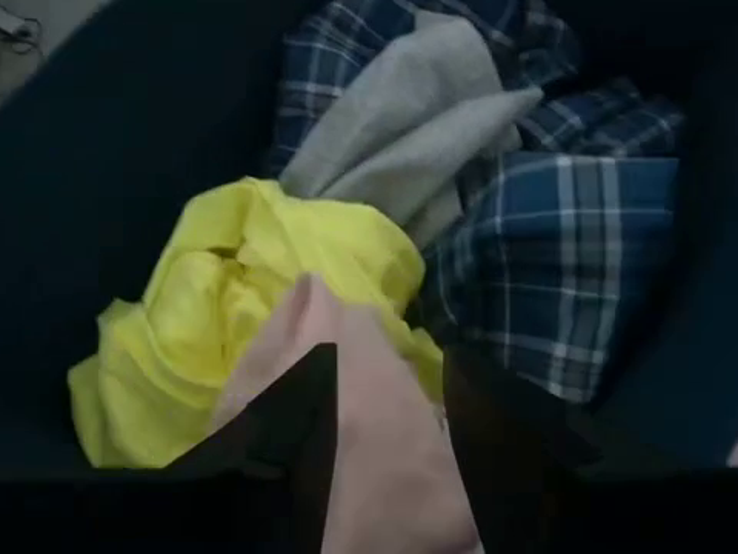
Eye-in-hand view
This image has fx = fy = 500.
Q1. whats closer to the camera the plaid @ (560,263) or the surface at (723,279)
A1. The surface at (723,279).

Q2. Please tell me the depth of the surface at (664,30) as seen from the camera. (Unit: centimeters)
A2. 27.6 cm.

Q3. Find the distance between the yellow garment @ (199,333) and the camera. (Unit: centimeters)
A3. 24.1 cm.

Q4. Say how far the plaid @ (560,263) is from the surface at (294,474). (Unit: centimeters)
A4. 19.3 cm.

